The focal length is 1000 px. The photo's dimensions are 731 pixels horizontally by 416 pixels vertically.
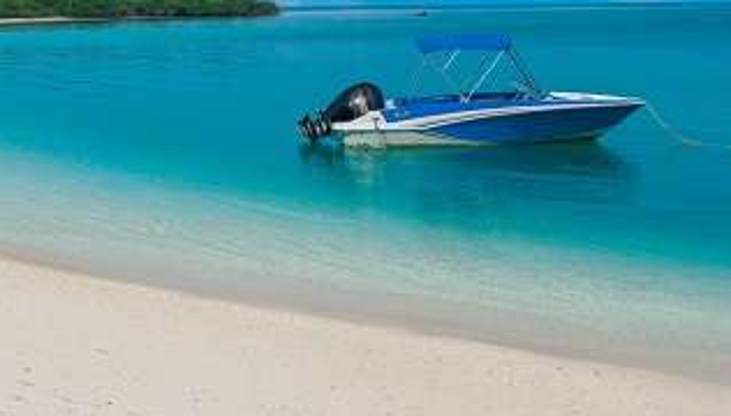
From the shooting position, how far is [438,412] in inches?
260

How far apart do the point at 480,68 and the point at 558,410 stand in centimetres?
4808

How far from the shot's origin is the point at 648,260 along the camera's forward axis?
12669 millimetres

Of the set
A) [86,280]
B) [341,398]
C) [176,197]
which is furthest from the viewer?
[176,197]

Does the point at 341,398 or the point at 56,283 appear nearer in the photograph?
the point at 341,398

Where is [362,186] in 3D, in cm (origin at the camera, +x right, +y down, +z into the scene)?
(-9, -40, 1814)

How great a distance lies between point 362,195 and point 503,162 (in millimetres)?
5174

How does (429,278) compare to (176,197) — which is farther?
(176,197)

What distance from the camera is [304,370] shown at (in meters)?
7.27

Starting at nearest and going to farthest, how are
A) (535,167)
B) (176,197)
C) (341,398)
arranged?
(341,398) < (176,197) < (535,167)

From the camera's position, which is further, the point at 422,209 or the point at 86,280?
the point at 422,209

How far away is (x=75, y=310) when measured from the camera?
8.38 m

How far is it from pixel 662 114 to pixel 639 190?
46.1 ft

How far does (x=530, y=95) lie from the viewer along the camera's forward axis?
23522 millimetres

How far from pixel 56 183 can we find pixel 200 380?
35.3ft

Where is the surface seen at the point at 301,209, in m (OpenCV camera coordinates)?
(-0.99, 0.02, 15.28)

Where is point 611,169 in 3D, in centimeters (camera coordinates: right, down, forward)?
(486, -78, 2074)

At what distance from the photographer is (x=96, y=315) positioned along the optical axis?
8.31 metres

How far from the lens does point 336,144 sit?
2358 cm

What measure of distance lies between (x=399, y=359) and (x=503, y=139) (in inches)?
609

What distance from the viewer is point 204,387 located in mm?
6705

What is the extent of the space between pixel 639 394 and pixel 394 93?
3233 centimetres

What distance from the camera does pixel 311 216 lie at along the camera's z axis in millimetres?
14725
